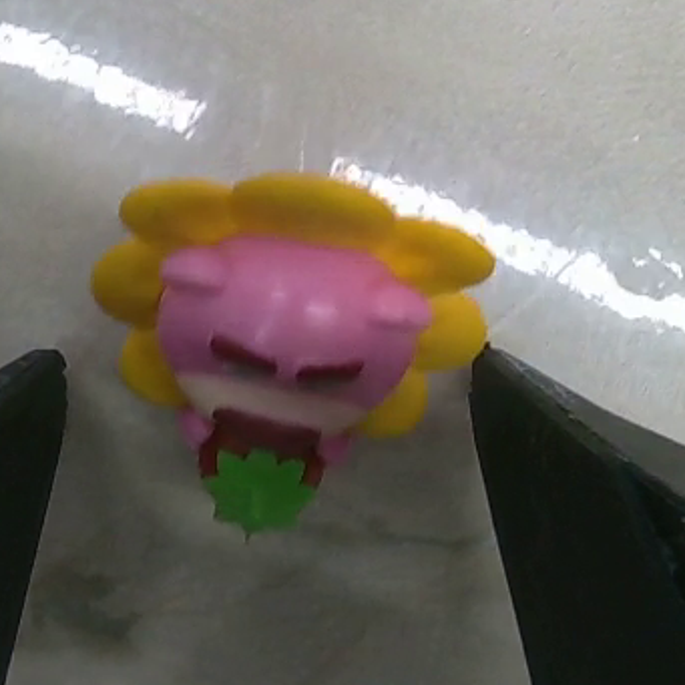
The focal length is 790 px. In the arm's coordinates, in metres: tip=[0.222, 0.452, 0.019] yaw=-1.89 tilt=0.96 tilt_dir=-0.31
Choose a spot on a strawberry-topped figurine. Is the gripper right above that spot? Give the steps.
Strawberry-topped figurine: pixel (292, 310)
Spot straight below the gripper: (263, 368)
Offset right in the picture ≈ 0.004 m
Offset up in the picture ≈ 0.009 m
Picture right, in the arm's axes = (cos(yaw), sin(yaw)) = (cos(-1.89), sin(-1.89)) = (-0.314, -0.949)
Picture up, in the arm's axes = (-sin(yaw), cos(yaw)) = (0.949, -0.314)
Move = offset right × picture right + offset up × picture up = 0.004 × (-0.314, -0.949) + 0.009 × (0.949, -0.314) = (0.007, -0.007) m
Target = tip + move = (0.222, 0.452) + (0.007, -0.007) = (0.229, 0.445) m
Length of the move = √(0.007² + (-0.007)²) = 0.010 m
Lined up (within 0.02 m)? 0.010 < 0.02, so yes
